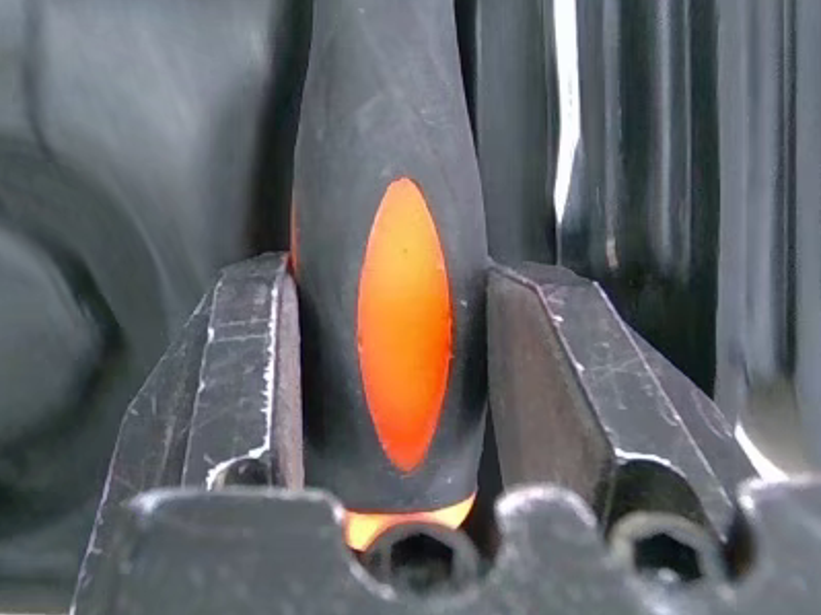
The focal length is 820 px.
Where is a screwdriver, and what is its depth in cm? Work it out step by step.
Position in the image: (389, 241)
Endpoints: (295, 158), (474, 158)
Size in pixels = 474 - 295 = 179 px
Real size ≈ 2.0 cm
Depth = focal length · real size / size in pixels = 820 · 2.0 / 179 = 9.2 cm
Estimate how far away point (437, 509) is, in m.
0.092
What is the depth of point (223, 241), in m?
0.106
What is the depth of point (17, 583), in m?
0.101
